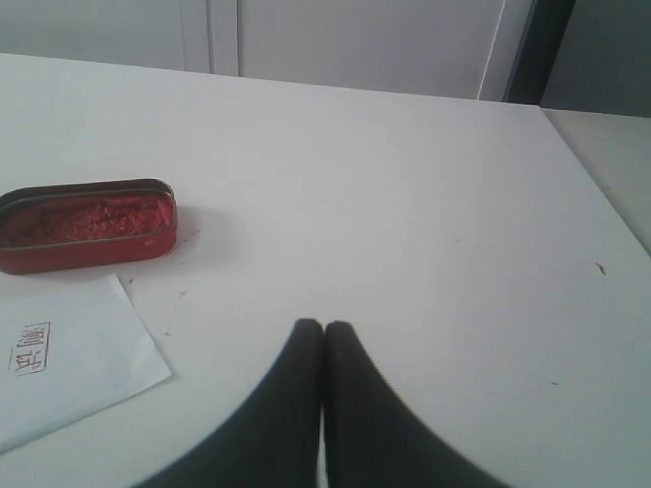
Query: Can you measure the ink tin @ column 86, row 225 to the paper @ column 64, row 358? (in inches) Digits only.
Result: 4.8
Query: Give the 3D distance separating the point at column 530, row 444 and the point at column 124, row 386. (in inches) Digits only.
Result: 9.4
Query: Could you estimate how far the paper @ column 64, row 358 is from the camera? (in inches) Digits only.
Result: 12.5
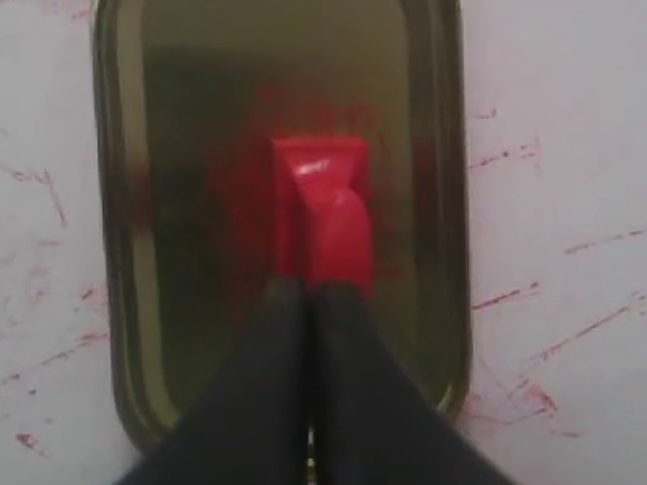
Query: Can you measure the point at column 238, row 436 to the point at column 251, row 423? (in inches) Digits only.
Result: 0.1
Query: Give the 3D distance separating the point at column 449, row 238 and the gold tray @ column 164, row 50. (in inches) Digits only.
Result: 3.4
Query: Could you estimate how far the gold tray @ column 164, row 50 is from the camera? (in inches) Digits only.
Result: 7.7
